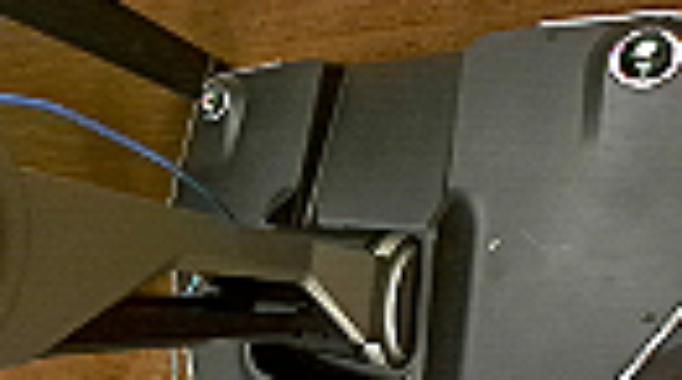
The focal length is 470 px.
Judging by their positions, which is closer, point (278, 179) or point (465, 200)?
point (465, 200)

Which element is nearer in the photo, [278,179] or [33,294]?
[33,294]

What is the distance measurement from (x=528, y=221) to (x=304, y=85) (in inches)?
13.30

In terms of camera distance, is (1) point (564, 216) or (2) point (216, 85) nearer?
(1) point (564, 216)

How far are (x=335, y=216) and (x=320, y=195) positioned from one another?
0.040 metres

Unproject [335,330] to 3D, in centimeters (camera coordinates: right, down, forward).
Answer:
(-0.4, 12.0, 39.7)

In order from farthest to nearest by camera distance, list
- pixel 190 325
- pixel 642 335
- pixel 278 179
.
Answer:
pixel 278 179
pixel 642 335
pixel 190 325

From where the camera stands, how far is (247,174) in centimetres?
63.0

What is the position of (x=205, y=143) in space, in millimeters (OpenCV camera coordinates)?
(-193, -67, 692)

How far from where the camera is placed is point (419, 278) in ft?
1.425

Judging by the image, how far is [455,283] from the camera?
0.444 m

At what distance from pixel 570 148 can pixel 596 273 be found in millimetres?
118

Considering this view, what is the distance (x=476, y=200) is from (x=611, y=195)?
0.391 ft

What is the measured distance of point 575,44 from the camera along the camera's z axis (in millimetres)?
454

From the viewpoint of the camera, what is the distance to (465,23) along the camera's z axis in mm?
639

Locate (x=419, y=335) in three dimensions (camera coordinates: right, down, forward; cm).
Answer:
(7.2, 13.4, 42.3)

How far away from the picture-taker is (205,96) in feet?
2.307

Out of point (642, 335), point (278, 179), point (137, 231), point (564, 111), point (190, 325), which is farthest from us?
point (278, 179)

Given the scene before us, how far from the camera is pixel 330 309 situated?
365mm

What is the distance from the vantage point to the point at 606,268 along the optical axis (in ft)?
1.282

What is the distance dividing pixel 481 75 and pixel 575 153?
13.0cm

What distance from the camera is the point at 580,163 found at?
424 mm

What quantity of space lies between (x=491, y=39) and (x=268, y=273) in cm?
35.8
